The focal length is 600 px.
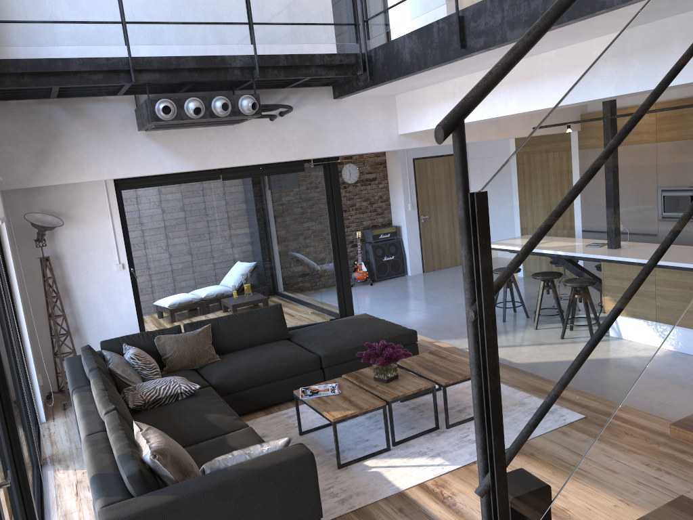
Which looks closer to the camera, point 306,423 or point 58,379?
point 306,423

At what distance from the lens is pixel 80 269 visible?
5.96m

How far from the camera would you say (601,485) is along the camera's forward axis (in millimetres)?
3398

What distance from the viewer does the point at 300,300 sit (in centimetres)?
746

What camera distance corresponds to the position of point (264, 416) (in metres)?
4.88

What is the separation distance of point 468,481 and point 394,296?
602cm

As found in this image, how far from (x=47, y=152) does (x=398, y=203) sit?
6749 mm

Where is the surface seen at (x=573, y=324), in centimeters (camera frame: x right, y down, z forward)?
(47, 11, 124)

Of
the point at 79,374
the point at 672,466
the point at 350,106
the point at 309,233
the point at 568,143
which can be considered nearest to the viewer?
the point at 568,143

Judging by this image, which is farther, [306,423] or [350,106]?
[350,106]

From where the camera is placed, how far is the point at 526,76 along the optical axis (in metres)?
5.18

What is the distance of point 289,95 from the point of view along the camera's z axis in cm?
637

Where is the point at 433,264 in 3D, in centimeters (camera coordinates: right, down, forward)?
(164, -9, 1131)

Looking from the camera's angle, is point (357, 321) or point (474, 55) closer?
point (474, 55)

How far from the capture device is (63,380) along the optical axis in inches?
222

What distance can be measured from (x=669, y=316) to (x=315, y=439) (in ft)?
10.9

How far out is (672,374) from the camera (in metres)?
5.34

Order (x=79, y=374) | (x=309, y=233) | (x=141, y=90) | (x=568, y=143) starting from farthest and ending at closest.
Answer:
1. (x=309, y=233)
2. (x=141, y=90)
3. (x=79, y=374)
4. (x=568, y=143)

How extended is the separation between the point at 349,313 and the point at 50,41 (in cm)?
440

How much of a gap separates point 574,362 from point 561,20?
3205 millimetres

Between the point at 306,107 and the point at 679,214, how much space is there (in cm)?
549

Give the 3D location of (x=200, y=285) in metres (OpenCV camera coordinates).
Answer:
(-1.75, 0.19, 7.20)

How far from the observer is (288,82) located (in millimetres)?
6141
